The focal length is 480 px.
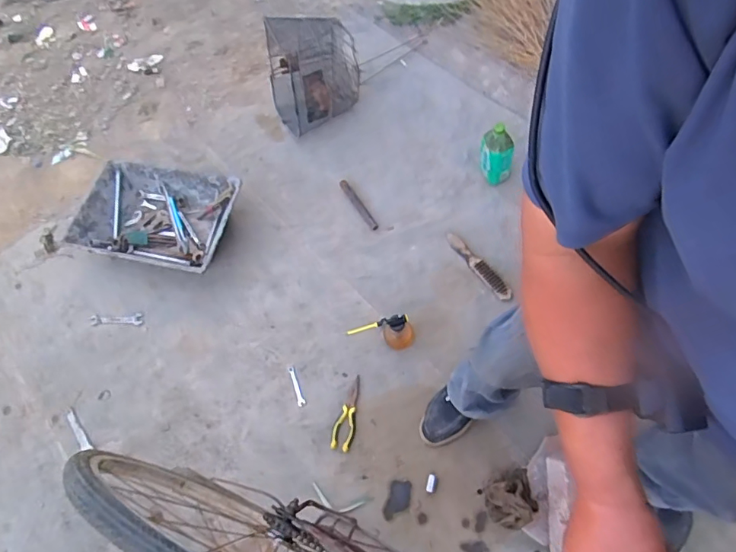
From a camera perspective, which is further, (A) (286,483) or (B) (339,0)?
(B) (339,0)

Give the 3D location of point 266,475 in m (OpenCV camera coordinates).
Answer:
(-0.250, 0.493, 1.196)

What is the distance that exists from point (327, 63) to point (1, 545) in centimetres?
159.8

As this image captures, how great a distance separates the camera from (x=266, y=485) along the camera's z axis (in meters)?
1.19

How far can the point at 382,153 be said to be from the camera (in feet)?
5.14

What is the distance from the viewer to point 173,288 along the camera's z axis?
1463 millimetres

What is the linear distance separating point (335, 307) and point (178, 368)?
0.45 meters

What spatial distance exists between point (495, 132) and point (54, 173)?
1446mm

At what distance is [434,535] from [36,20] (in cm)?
254.5

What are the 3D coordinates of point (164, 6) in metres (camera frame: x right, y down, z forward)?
(-0.858, -1.135, 2.058)

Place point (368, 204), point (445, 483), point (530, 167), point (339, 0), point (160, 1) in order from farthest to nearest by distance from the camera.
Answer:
point (160, 1) → point (339, 0) → point (368, 204) → point (445, 483) → point (530, 167)

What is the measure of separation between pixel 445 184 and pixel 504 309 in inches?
17.40

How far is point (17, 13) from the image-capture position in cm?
214.2

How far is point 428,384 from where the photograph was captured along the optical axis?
1.25m

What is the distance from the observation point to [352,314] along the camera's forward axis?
1.34 m

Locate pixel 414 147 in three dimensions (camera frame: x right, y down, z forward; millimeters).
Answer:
(149, -412, 1550)

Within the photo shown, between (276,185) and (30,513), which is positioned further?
(276,185)

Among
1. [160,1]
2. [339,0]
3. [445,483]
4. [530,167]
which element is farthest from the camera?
[160,1]

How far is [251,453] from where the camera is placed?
4.031ft

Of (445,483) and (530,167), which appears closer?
(530,167)

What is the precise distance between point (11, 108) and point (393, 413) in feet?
5.99

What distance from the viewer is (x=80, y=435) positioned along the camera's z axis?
1270mm

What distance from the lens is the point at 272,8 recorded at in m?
1.94
